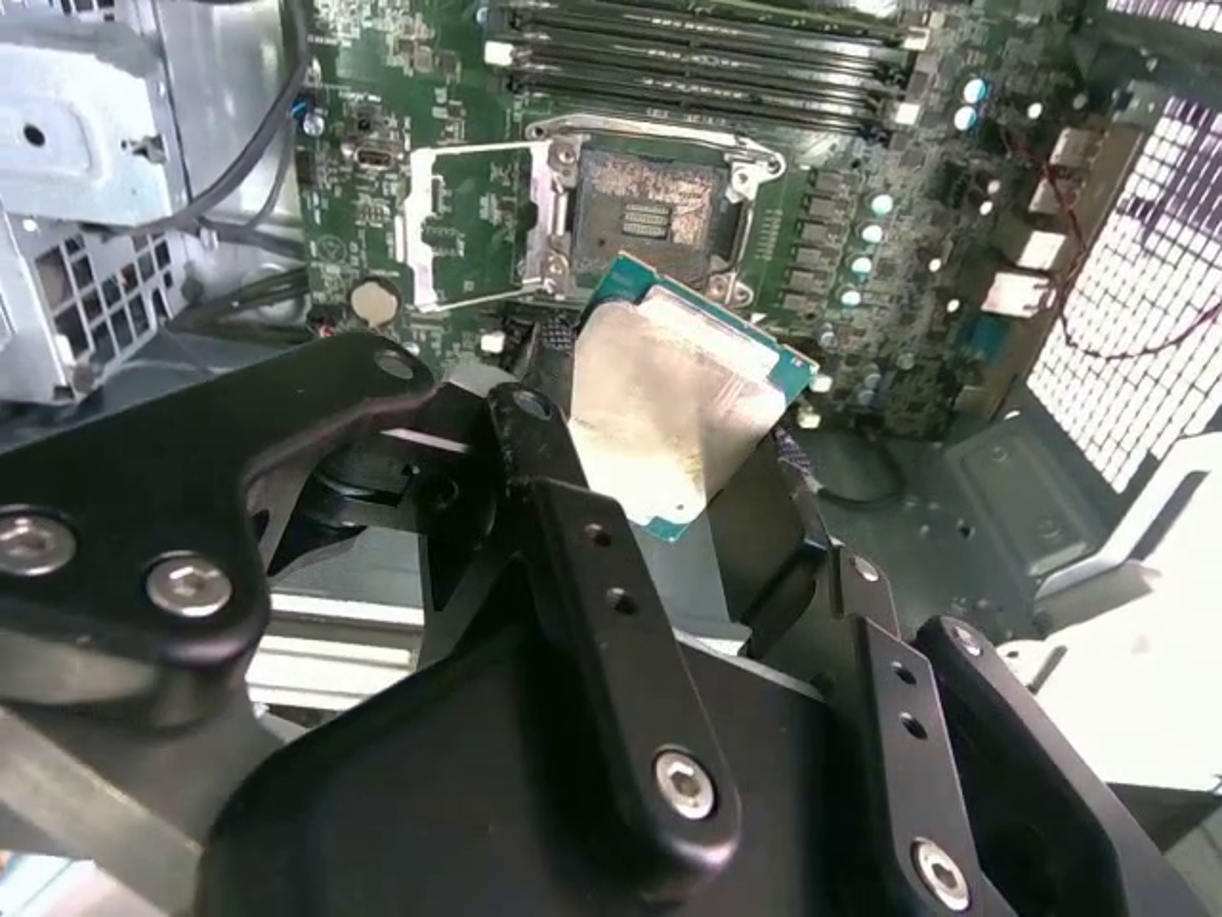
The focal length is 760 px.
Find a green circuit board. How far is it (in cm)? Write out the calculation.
Location: (860, 247)
Opposite edges: (304, 218), (997, 218)
Span in the image = 997 - 304 = 693 px
True span: about 28.7 cm
Depth = focal length * true span / span in the image = 760 * 28.7 / 693 = 31.5 cm
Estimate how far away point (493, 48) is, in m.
0.261
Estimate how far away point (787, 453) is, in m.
0.146
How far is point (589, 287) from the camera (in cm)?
32.9
